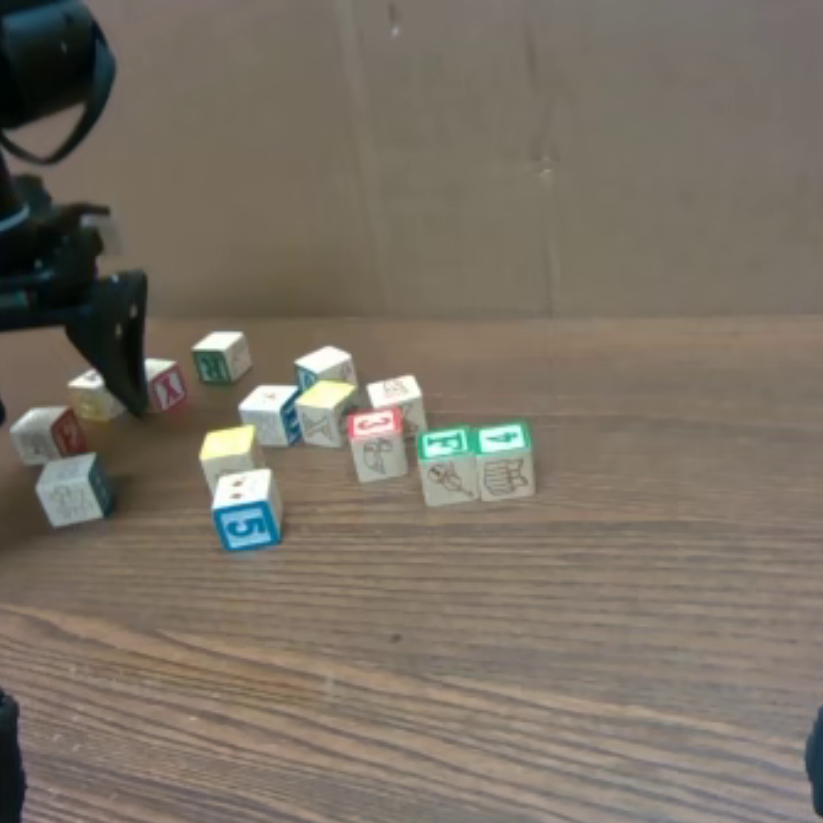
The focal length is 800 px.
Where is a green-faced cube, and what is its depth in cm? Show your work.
Pixel: (504, 453)
Edges: (500, 427), (509, 497)
Size in pixels = √((509 − 500)² + (497 − 427)²) = 71 px
Real size ≈ 3.8 cm
Distance from the camera = focal length × real size ÷ size in pixels = 800 × 3.8 ÷ 71 = 42.8 cm
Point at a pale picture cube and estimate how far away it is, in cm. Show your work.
Pixel: (74, 482)
Edges: (67, 461), (83, 523)
Size in pixels = √((83 − 67)² + (523 − 461)²) = 64 px
Real size ≈ 3.8 cm
Distance from the camera = focal length × real size ÷ size in pixels = 800 × 3.8 ÷ 64 = 47.5 cm
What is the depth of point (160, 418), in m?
0.583
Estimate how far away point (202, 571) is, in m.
0.417
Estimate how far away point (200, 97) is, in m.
0.650
